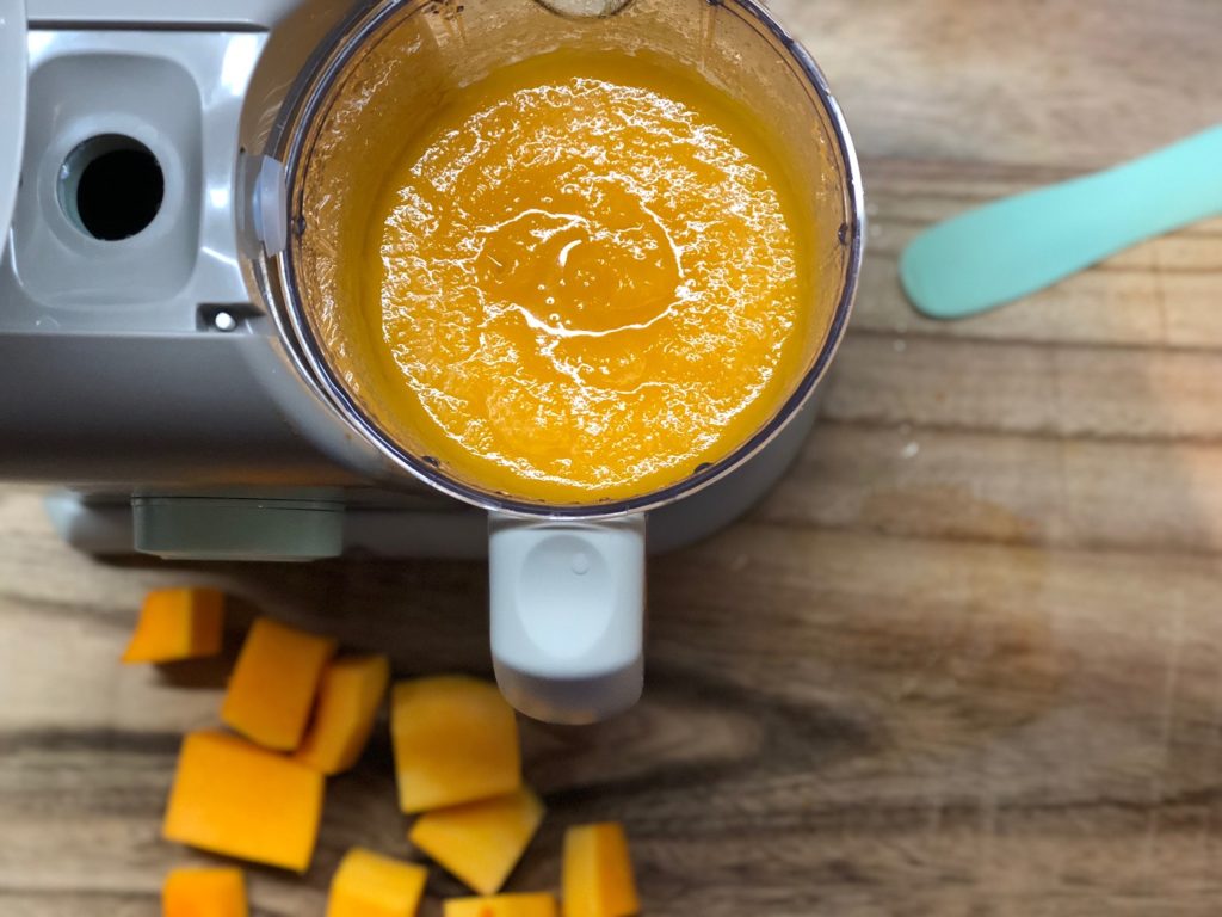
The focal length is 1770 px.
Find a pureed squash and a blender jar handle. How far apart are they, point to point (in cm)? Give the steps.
Pureed squash: at (587, 278), depth ≈ 40.7 cm
Blender jar handle: at (567, 615), depth ≈ 37.7 cm
Difference in the image plane ≈ 7.5 cm
Depth difference = 40.7 - 37.7 = 3.0 cm
Total distance = √(difference in the image plane² + depth difference²) = √(7.5² + 3.0²) = 8.1 cm
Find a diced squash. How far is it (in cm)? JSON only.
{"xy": [245, 802], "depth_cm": 48.5}
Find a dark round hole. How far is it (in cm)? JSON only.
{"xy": [111, 188], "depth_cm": 38.1}
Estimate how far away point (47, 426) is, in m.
0.369
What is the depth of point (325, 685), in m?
0.489
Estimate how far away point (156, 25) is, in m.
0.368
